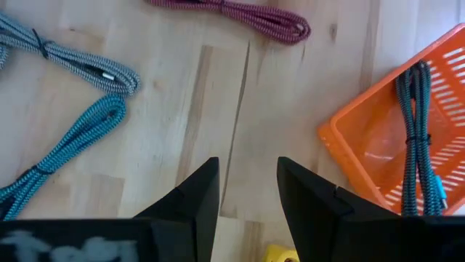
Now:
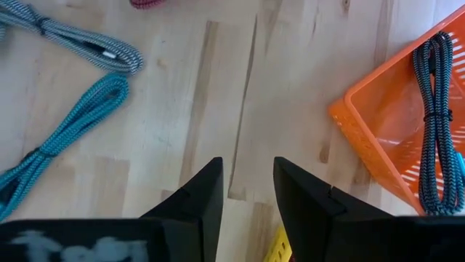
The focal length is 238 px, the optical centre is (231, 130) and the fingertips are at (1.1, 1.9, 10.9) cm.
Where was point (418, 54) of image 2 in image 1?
[400, 80]
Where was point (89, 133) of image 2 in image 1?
[87, 151]
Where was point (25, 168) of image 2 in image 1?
[22, 185]
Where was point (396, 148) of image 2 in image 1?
[379, 170]
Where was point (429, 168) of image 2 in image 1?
[410, 190]
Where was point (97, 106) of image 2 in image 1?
[96, 125]
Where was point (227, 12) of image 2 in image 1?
[222, 37]
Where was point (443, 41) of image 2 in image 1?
[422, 69]
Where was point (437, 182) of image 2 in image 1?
[417, 202]
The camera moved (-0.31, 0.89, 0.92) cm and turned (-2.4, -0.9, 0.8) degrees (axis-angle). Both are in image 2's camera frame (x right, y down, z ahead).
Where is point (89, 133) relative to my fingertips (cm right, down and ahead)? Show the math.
Same point in image 1: (87, 151)
Lens distortion: small
Without the rotation = (87, 151) rotated by (2.4, 0.9, -0.8) degrees = (93, 143)
Shift in y = 143 - 133 = 10 px
Pixels from centre = 143 - 130 = 13 px
Depth = (focal length · move down - pixels from centre · move ahead) / shift = (238 · 0.89 - 13 · 0.92) / 10 = (211.82 - 11.96) / 10 = 199.86 / 10 = 20.0 cm
Right of the camera = (x - centre x) · depth / focal length = (89 - 231) · 20.0 / 238 = -11.9 cm
Down from the camera = (y - centre y) · depth / focal length = (133 - 130) · 20.0 / 238 = 0.3 cm
Offset = (right, down, depth) - fingertips = (-11.9, 0.3, 20.0) - (1.1, 1.9, 10.9) = (-13.0, -1.6, 9.1) cm
If I closed now, would that point be between the fingertips? no
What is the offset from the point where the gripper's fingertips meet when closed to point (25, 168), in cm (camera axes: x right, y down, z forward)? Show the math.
Same point in image 1: (22, 185)
Lens distortion: small
Without the rotation = (22, 185) rotated by (2.4, 0.9, -0.8) degrees = (31, 177)
Shift in y = 177 - 168 = 9 px, too small to triangulate
Depth by eye ≈ 18.8 cm
Right of the camera ≈ -16.5 cm
Down from the camera ≈ 3.1 cm
Offset = (right, down, depth) - fingertips = (-16.5, 3.1, 18.8) - (1.1, 1.9, 10.9) = (-17.6, 1.2, 7.9) cm
If I closed now, would that point be between the fingertips? no
